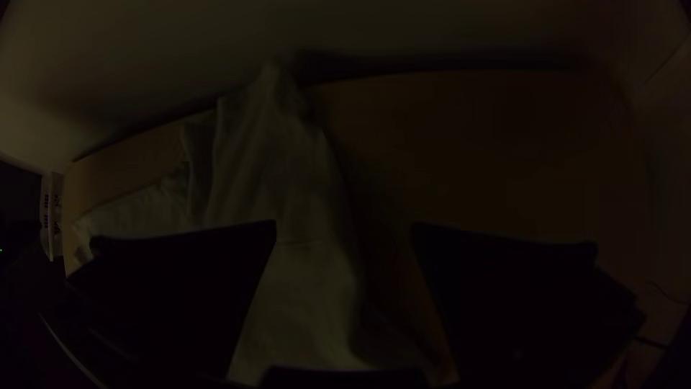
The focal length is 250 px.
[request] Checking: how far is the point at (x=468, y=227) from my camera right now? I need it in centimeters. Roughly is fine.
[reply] 16 centimeters
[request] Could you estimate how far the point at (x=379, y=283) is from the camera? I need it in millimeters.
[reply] 162 millimeters
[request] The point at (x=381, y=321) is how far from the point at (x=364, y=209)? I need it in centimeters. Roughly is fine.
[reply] 9 centimeters
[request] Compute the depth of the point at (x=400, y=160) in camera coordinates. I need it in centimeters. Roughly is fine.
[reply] 18 centimeters
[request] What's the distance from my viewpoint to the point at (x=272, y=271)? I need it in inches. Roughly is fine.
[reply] 7 inches
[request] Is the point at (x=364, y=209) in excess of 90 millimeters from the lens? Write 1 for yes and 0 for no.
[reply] 1
